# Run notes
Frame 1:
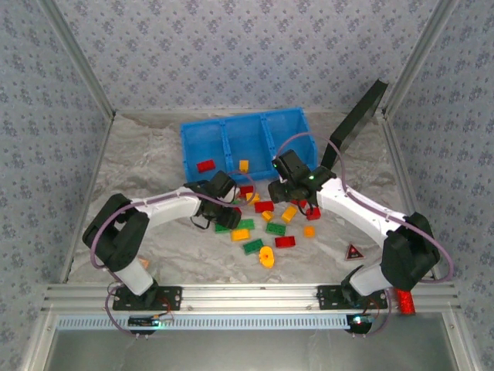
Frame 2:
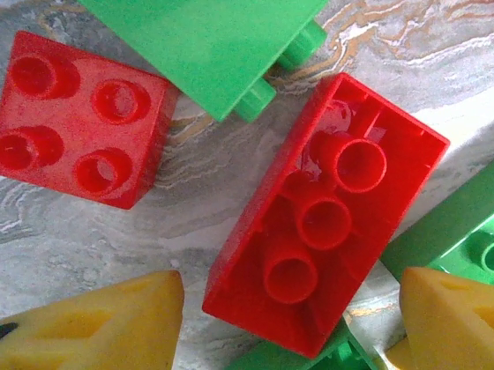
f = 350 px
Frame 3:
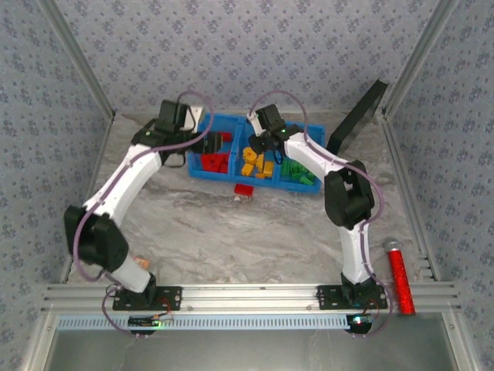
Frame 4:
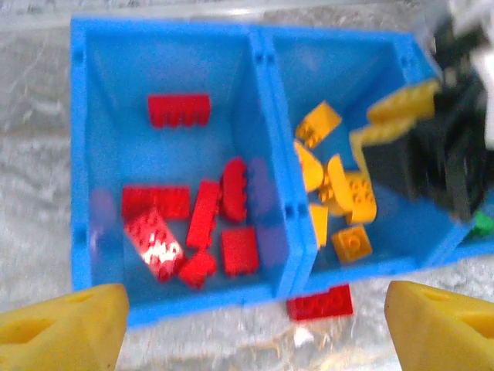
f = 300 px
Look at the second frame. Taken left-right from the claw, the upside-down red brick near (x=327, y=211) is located 1 centimeter to the right.
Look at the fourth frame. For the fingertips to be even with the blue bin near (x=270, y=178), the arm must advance 15 centimeters.
